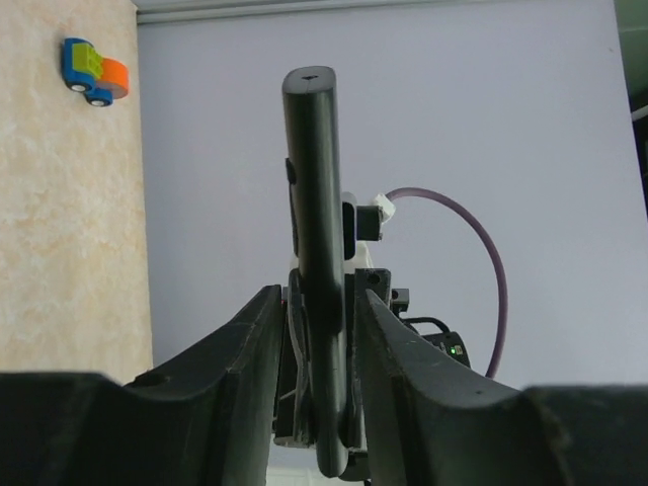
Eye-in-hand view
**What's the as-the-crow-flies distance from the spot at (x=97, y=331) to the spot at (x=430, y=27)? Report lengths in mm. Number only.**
802

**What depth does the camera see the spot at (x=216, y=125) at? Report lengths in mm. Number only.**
842

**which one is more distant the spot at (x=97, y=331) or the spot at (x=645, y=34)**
spot at (x=645, y=34)

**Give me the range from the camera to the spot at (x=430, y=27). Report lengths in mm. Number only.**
865

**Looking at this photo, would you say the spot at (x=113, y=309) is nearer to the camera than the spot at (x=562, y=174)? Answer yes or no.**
yes

